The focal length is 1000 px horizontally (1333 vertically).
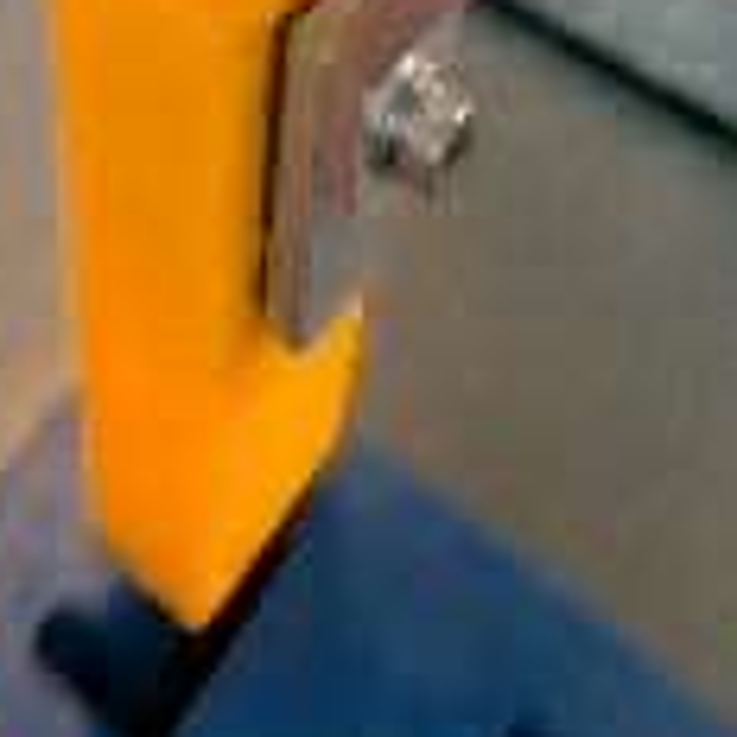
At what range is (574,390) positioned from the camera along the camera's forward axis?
299 millimetres

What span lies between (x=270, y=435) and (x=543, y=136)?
0.207 m

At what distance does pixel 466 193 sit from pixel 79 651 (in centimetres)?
18.4

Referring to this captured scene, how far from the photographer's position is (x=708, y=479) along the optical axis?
29.1cm

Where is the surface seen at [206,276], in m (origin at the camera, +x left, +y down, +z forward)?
(0.022, -0.009, 0.131)

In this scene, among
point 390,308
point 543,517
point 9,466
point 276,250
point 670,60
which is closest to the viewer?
point 276,250

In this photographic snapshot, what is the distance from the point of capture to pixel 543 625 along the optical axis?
204 millimetres

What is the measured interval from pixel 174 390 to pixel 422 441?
0.471ft

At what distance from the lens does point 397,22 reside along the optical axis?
0.111 metres

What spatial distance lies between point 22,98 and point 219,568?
20.7 cm

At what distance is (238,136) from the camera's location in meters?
0.119

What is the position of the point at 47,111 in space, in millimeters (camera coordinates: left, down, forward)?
(109, -66, 329)

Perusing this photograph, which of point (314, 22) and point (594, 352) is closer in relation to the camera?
point (314, 22)

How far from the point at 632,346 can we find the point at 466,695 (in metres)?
0.140

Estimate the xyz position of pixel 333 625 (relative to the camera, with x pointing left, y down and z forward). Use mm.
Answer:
(7, 38, 197)

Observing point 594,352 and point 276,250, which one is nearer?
point 276,250

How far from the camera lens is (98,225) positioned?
13.7 centimetres

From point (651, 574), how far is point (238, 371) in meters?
0.160

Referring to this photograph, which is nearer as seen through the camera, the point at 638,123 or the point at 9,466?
the point at 9,466

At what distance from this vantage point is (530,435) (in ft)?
0.951

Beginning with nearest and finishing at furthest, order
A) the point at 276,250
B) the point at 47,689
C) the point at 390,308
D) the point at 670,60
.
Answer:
1. the point at 276,250
2. the point at 47,689
3. the point at 390,308
4. the point at 670,60

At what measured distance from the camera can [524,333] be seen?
12.12 inches

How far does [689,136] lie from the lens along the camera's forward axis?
0.359 m
